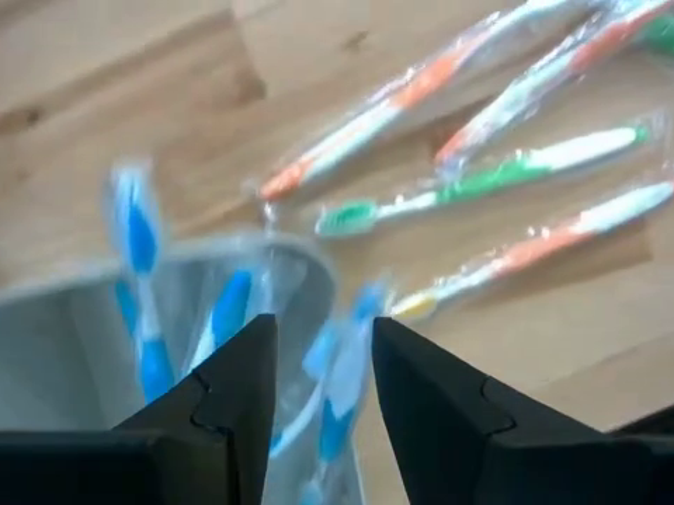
Suppose the image were accidentally flipped top-to-bottom. On which side of centre would the green toothbrush located at column 667, row 35 then be, left or right? right
If the arm adds an item to the right end of the row formed by the green toothbrush located at column 667, row 35 and the blue toothbrush located at column 350, row 371, which one does it go next to, the blue toothbrush located at column 350, row 371 or the green toothbrush located at column 667, row 35? the green toothbrush
